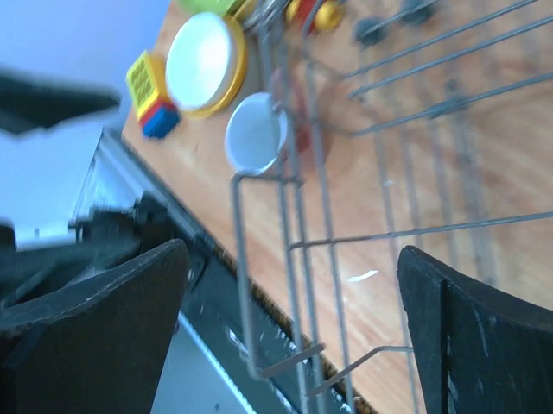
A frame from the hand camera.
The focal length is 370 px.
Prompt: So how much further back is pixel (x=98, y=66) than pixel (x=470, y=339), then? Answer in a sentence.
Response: Depth-wise, pixel (x=98, y=66) exceeds pixel (x=470, y=339) by 0.625 meters.

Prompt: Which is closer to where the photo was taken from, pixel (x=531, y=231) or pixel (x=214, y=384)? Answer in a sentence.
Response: From the camera's viewpoint, the closer of pixel (x=531, y=231) and pixel (x=214, y=384) is pixel (x=531, y=231).

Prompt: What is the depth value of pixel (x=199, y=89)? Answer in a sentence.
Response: The depth of pixel (x=199, y=89) is 0.456 meters.

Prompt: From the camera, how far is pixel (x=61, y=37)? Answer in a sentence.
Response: Pixel (x=61, y=37) has a depth from the camera of 0.642 meters.

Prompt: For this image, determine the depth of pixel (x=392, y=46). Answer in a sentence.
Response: Pixel (x=392, y=46) sits 0.391 meters from the camera.

